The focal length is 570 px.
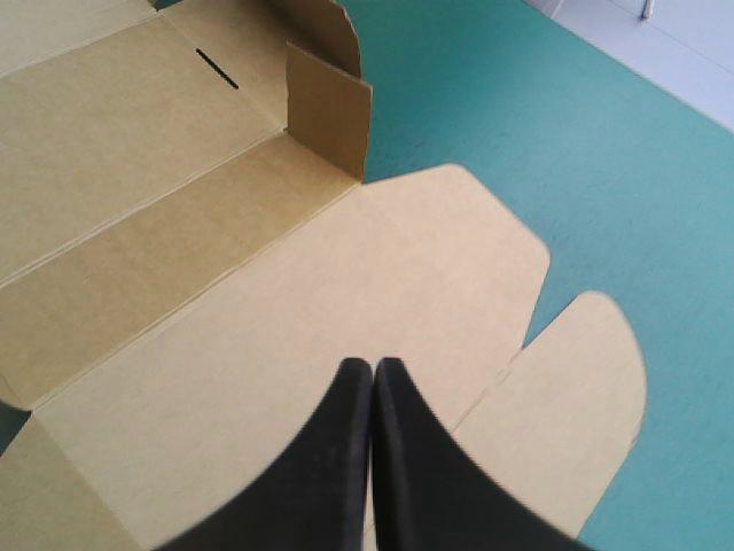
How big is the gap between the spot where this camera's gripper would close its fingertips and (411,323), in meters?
0.305

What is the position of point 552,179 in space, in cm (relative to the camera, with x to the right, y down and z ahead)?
(17.6, -6.6, 53.8)

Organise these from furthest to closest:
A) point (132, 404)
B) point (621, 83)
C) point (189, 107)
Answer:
point (621, 83) > point (189, 107) > point (132, 404)

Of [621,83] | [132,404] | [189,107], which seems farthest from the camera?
[621,83]

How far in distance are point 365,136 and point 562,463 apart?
276 mm

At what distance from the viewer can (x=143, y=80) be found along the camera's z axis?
500 millimetres

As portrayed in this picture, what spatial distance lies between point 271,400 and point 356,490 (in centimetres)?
31.4

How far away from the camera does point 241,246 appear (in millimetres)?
430

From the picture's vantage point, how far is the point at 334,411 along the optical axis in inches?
3.71

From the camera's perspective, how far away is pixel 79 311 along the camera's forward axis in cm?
37.8

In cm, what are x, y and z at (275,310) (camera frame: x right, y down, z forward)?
(-6.5, 4.4, 40.7)

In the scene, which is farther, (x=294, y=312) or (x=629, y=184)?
(x=629, y=184)

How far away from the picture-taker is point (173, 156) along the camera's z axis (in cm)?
46.4

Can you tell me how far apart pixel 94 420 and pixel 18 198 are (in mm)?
183

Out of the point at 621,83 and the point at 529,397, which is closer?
the point at 529,397

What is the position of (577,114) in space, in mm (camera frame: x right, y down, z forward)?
(221, -141, 595)

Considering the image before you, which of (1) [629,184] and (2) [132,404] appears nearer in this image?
(2) [132,404]

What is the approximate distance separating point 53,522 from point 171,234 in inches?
7.73

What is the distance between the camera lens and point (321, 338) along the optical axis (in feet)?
1.324

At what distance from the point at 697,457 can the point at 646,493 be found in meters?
0.055

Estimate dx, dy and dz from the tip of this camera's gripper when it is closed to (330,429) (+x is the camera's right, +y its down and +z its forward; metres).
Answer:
(-0.007, -0.004, -0.034)

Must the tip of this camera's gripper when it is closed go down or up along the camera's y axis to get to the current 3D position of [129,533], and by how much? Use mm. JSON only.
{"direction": "down", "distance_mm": 125}

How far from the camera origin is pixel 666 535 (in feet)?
1.239

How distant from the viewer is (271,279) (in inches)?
16.52

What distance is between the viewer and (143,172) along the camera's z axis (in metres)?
0.451

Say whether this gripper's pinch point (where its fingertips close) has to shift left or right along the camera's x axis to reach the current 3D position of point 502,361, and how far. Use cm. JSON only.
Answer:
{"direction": "right", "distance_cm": 10.1}
